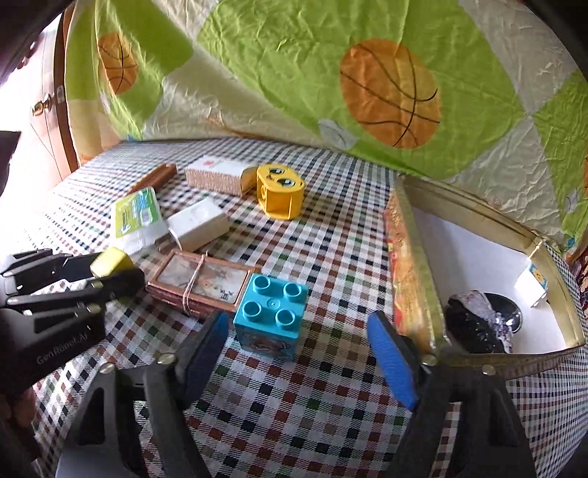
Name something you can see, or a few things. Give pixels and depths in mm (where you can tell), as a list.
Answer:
- blue toy brick (272, 314): 105 mm
- open tin box (408, 265): 145 mm
- small white cube (531, 285)

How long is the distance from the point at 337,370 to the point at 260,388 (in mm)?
47

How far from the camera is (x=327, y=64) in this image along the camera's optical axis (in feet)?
0.731

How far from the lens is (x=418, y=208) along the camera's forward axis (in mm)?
239

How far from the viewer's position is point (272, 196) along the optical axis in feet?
0.670

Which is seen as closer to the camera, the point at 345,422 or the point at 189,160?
the point at 345,422

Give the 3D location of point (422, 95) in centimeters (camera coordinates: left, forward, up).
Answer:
(-17.4, 21.8, 21.8)

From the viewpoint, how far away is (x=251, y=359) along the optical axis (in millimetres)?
123

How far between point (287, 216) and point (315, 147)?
0.682 ft

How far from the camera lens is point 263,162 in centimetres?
30.5

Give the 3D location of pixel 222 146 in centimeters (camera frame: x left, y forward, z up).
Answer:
(12.5, 33.8, 18.0)

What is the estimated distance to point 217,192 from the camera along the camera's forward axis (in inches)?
9.31

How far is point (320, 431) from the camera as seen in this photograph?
95 mm

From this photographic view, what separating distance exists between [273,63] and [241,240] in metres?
0.264

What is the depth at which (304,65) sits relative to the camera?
9.07 inches

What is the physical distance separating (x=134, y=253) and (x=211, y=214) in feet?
0.270

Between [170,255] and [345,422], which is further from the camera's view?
[170,255]

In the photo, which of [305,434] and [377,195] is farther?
[377,195]
